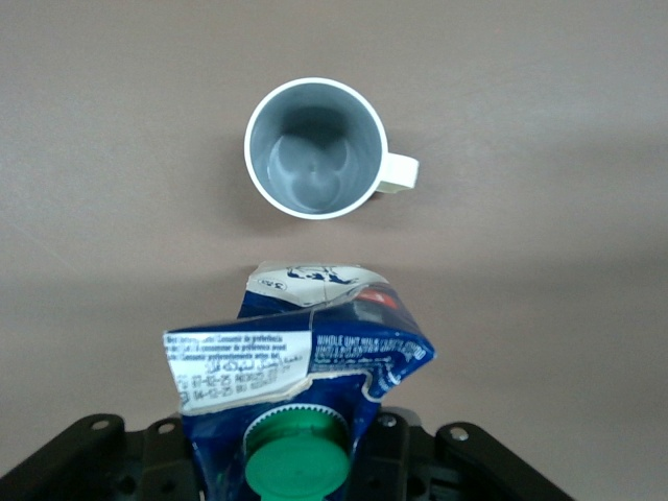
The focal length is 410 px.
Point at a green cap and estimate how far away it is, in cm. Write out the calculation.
Pixel: (295, 448)
Edge pixels: (247, 454), (347, 454)
Size in pixels = 347 - 247 = 100 px
Actual size: about 2.7 cm
Depth = focal length * actual size / size in pixels = 410 * 2.7 / 100 = 11.1 cm
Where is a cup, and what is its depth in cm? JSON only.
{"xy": [318, 157], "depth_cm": 32.0}
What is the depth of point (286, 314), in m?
0.116
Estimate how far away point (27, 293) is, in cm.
32.2
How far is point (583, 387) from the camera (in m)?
0.357
